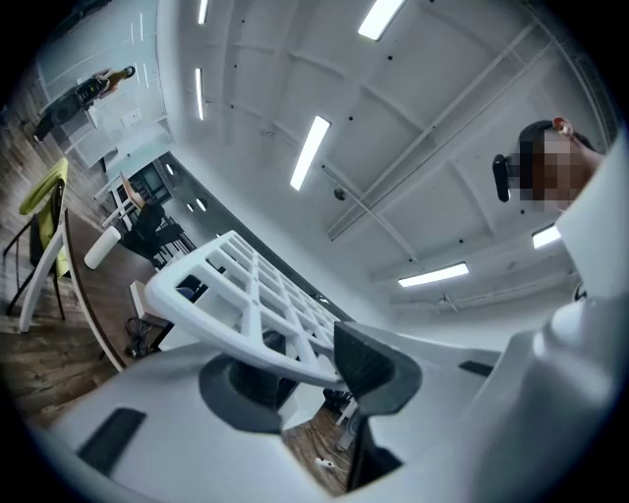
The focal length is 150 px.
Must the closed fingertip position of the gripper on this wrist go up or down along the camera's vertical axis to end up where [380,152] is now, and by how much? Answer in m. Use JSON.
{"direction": "up", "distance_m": 1.491}

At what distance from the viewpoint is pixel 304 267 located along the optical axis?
3.082m

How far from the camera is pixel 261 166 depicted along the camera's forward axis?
3381 millimetres

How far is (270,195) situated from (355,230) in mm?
2060

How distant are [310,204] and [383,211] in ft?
5.483

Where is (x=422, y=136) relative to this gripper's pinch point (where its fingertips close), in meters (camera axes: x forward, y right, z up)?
(1.146, 1.268, 1.406)

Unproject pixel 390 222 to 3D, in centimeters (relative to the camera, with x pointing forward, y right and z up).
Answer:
(242.7, 135.3, 49.3)

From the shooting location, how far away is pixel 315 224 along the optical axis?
3451mm

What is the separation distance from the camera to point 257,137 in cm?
271.2

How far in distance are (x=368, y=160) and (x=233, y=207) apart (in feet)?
9.085

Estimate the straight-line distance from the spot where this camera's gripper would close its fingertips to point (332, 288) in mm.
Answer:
3175

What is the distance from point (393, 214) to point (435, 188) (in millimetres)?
801

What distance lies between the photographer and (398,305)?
10.922ft

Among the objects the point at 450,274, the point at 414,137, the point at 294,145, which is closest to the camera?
the point at 414,137

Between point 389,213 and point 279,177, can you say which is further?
point 279,177

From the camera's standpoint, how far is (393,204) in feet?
7.167

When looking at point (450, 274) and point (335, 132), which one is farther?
point (335, 132)

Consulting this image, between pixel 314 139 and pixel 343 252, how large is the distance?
8.249ft

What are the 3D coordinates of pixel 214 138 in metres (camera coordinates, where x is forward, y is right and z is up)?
(3.123, -2.799, 3.182)

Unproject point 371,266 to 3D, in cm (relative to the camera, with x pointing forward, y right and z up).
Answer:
(341.6, 139.4, -39.4)

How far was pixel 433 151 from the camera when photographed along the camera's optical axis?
49.22 inches

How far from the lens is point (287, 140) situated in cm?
252.2

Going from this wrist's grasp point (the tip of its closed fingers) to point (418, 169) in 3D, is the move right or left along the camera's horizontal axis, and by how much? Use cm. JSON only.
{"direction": "right", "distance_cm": 131.2}

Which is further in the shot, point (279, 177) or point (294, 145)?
point (279, 177)

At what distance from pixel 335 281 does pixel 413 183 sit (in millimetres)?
2381

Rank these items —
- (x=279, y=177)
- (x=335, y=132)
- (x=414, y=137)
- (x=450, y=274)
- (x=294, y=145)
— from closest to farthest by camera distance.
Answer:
1. (x=414, y=137)
2. (x=450, y=274)
3. (x=335, y=132)
4. (x=294, y=145)
5. (x=279, y=177)

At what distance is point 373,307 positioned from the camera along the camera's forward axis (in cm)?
337.2
